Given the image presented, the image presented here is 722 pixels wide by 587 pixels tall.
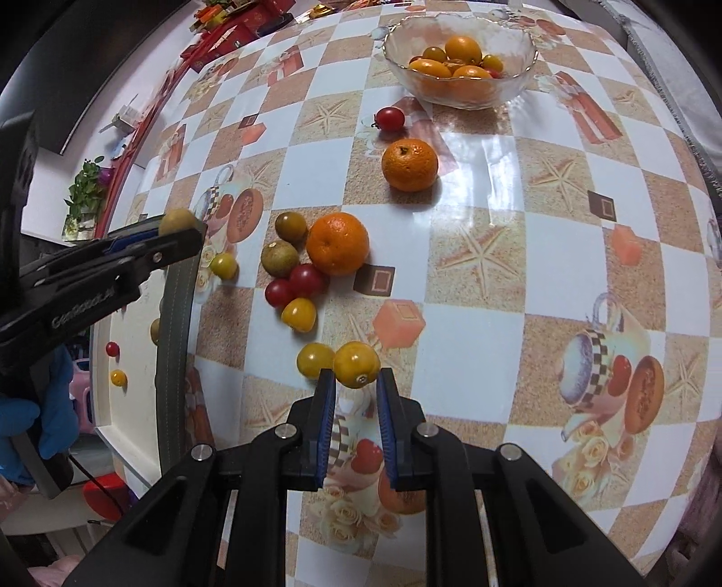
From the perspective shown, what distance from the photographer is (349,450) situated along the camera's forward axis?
6.53 inches

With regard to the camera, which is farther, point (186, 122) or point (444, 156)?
point (186, 122)

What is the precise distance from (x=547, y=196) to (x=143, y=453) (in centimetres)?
48.4

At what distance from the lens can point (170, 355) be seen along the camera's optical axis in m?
0.21

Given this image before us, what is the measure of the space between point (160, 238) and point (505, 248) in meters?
0.20

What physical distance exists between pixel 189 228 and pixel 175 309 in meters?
0.10

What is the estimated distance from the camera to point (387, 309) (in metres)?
0.17

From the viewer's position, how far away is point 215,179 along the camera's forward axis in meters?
0.25

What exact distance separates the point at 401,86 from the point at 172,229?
0.726 ft

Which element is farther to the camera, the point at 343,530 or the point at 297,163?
the point at 297,163

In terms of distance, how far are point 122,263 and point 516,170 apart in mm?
232

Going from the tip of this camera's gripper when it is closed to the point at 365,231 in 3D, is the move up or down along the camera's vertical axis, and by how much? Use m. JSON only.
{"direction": "up", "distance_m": 0.081}

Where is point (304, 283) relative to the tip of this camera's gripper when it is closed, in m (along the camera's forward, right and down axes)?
(0.041, -0.032, -0.051)

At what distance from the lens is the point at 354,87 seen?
0.672 feet

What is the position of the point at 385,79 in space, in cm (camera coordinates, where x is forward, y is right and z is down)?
(19.5, 2.9, -21.6)

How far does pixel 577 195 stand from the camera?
0.13 metres

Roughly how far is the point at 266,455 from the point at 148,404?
0.28 m

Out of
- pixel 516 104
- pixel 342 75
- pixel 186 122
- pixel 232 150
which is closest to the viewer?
pixel 516 104

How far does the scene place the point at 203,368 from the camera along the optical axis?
0.22 metres

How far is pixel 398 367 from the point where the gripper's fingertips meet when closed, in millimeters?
42

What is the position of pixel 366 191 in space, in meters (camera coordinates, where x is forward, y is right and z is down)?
(0.185, 0.008, -0.082)

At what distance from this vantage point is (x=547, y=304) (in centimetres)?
13.6

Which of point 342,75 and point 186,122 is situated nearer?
point 342,75

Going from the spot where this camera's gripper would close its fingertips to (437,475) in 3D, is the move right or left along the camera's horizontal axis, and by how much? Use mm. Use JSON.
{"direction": "right", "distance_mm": 20}

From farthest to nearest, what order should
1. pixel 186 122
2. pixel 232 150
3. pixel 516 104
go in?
pixel 186 122 → pixel 232 150 → pixel 516 104

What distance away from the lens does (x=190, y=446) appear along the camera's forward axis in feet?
0.71

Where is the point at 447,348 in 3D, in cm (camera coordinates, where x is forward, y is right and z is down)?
(15.5, 5.4, 2.4)
